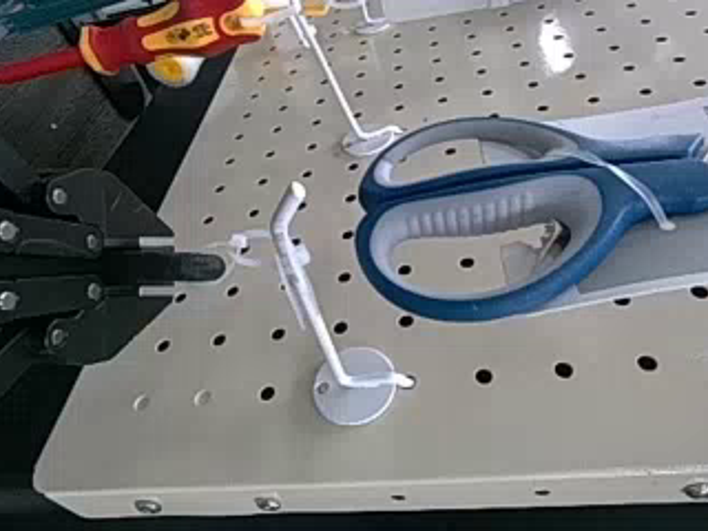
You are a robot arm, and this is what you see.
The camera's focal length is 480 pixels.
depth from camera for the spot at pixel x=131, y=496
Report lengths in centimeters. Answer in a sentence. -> Relative to the camera, the spot at pixel x=131, y=496 sits at a depth of 18.9 cm.
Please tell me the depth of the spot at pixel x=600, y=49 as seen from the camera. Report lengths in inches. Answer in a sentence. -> The camera is separated from the spot at pixel x=600, y=49 by 12.4 in.
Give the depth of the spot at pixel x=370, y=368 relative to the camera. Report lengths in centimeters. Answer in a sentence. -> The camera is separated from the spot at pixel x=370, y=368 by 18.9 cm.
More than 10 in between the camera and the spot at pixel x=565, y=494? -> No
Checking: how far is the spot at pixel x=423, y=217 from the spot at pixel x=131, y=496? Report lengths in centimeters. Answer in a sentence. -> A string stretched from the spot at pixel x=423, y=217 to the spot at pixel x=131, y=496 would measure 16.1 cm.
